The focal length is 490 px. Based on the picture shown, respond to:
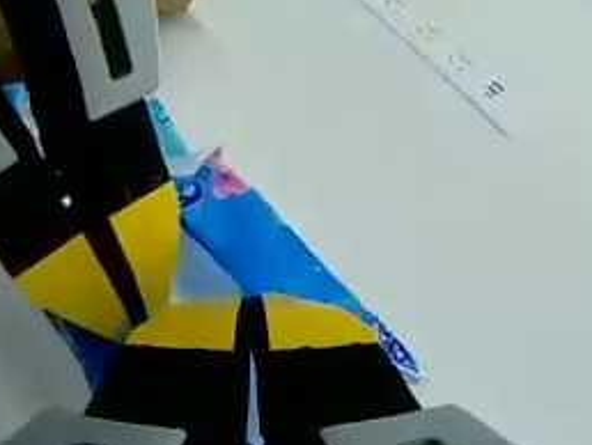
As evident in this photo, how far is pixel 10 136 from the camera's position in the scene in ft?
0.285

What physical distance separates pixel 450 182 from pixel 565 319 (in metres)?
0.146

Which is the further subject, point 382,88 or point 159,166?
point 382,88

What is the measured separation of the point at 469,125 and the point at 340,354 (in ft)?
1.120

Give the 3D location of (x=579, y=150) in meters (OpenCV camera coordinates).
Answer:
(0.271, -0.050, 0.404)

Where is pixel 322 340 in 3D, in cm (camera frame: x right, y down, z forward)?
(0.5, 2.4, 9.4)

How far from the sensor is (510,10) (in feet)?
1.548

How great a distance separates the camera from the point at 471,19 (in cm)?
44.5

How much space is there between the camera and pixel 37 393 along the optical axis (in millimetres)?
235

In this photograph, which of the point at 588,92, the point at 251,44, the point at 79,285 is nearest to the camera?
the point at 79,285

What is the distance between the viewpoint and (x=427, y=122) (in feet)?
1.229

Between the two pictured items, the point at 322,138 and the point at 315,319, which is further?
the point at 322,138

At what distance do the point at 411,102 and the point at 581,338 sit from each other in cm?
24.1

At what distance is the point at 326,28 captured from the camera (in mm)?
391

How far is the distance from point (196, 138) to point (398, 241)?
15.4 centimetres

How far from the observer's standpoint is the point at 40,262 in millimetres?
100

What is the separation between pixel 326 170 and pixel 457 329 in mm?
143

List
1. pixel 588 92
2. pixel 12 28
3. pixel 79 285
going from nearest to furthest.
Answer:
pixel 12 28
pixel 79 285
pixel 588 92

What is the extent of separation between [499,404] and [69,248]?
29.4 centimetres

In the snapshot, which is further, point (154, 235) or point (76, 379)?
point (76, 379)

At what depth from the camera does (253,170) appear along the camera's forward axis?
32.2 centimetres

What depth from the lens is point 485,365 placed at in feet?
0.994

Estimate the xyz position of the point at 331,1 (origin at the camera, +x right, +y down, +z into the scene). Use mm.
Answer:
(35, -200, 408)
